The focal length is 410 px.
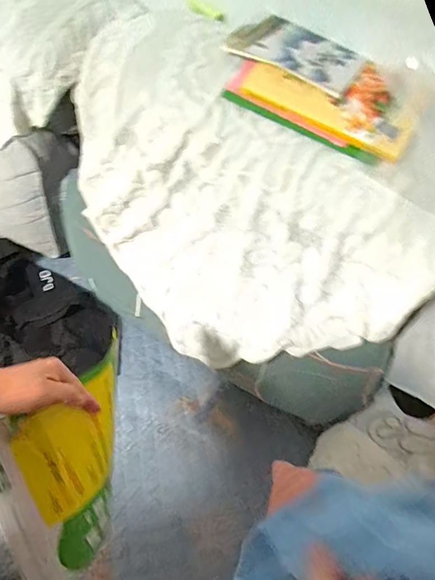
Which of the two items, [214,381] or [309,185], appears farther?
[214,381]

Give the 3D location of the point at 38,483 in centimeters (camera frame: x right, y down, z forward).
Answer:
(-19.9, 21.5, 45.3)

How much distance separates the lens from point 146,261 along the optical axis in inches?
30.23

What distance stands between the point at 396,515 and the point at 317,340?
269 mm

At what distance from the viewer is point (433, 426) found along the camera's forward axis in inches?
26.36

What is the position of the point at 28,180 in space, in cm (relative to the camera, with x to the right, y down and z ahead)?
(-39.9, -23.1, 86.0)

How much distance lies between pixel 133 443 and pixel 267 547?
0.382 meters

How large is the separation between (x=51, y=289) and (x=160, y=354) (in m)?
0.323

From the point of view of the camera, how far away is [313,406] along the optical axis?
814 mm

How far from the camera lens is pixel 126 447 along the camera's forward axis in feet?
2.721

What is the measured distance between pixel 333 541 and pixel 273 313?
1.100ft

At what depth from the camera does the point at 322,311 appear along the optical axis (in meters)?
0.667

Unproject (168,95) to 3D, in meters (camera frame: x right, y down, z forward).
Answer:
(-0.082, -0.325, 0.683)

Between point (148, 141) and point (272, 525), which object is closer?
point (272, 525)

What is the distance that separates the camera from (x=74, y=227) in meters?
0.955

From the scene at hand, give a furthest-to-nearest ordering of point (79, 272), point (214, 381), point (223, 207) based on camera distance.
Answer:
point (79, 272), point (214, 381), point (223, 207)

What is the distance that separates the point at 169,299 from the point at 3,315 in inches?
18.23

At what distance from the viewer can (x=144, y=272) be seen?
0.780 meters

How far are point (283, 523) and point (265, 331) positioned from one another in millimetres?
284

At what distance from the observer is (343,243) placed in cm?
62.6

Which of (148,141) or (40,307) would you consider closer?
(148,141)

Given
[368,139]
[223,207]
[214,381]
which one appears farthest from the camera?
[214,381]

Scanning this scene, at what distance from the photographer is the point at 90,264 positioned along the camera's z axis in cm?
107.6
